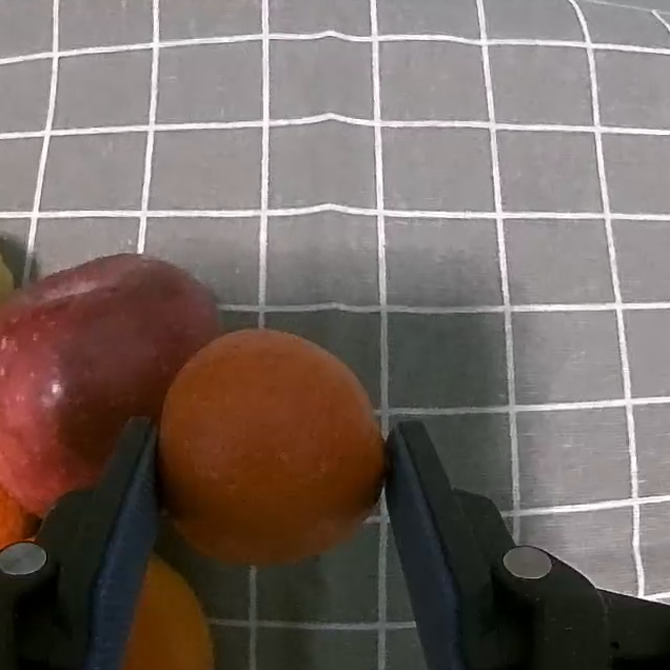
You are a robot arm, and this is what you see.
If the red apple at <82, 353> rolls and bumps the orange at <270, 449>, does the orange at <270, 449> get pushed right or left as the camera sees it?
right
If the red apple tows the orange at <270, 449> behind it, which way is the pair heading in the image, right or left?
left
